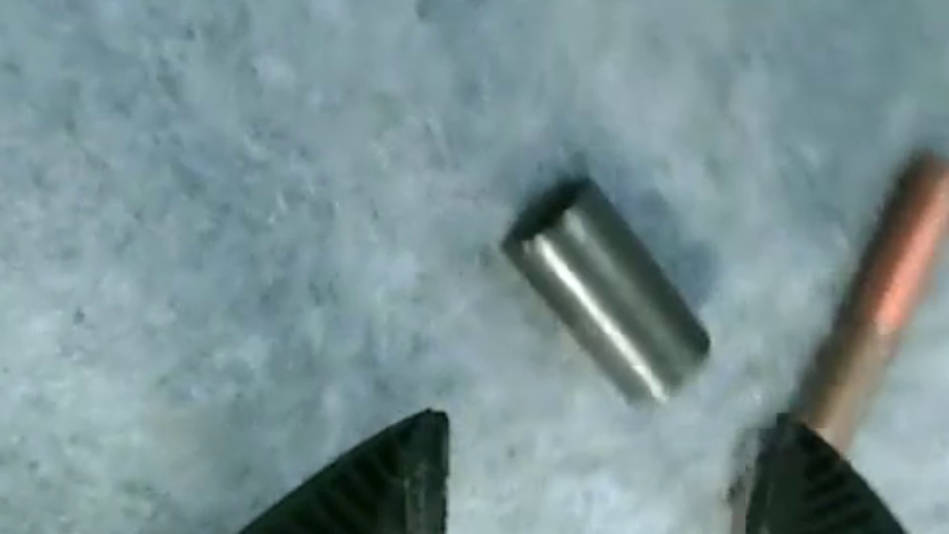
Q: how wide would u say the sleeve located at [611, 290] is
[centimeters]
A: around 1.7 cm
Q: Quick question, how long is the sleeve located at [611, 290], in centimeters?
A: around 3.8 cm
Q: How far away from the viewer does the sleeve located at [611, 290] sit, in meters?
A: around 0.134 m
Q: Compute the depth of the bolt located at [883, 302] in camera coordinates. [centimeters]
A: around 14.0 cm
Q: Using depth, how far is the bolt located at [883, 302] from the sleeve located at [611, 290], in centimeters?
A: around 4.4 cm
